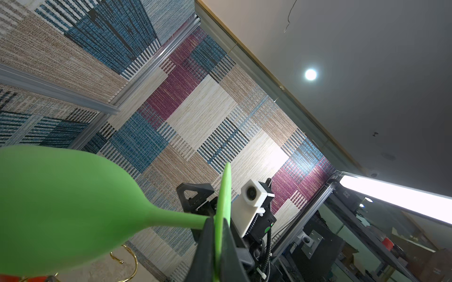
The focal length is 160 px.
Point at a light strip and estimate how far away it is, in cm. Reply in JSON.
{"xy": [399, 196], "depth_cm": 52.5}
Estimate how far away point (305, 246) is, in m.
0.792
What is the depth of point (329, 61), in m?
1.618
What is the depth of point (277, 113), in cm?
78.3
